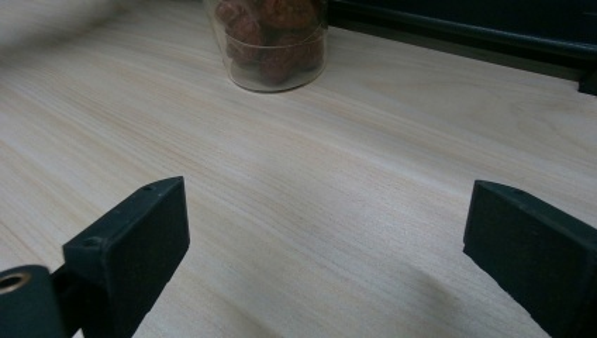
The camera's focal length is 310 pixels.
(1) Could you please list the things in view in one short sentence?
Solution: There is a clear container holding reddish-brown lumpy items, a pale wood-grain surface, a dark object at the back, and two dark gripper fingers.
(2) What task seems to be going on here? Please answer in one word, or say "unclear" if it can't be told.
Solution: Unclear
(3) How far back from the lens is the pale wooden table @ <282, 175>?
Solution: 14.4cm
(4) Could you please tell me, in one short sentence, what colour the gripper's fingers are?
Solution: The gripper's fingers are black.
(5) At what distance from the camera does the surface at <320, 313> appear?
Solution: 10.5cm
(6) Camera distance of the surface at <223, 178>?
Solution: 14.6cm
